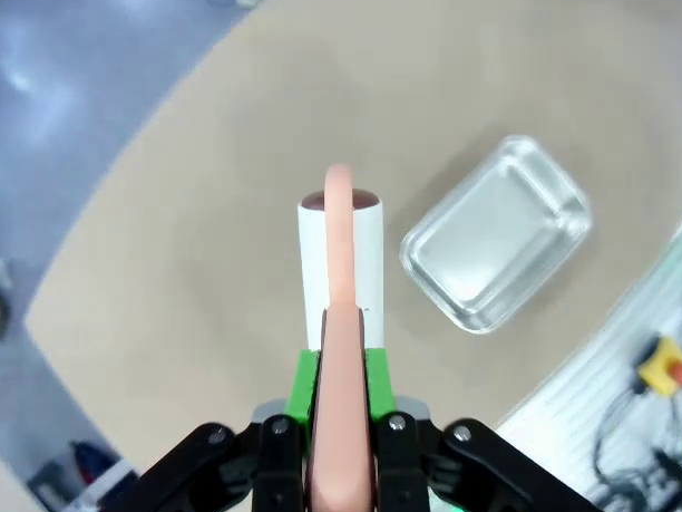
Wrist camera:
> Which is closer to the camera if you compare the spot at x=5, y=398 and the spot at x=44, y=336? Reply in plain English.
The spot at x=44, y=336 is closer.
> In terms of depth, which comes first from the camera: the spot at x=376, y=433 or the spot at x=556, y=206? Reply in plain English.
Looks like the spot at x=376, y=433.
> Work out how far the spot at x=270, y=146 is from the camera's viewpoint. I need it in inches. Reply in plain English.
Its depth is about 18.1 inches.
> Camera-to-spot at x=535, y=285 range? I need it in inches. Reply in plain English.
Around 14.6 inches.
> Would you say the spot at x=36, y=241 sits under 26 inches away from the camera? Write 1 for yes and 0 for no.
0
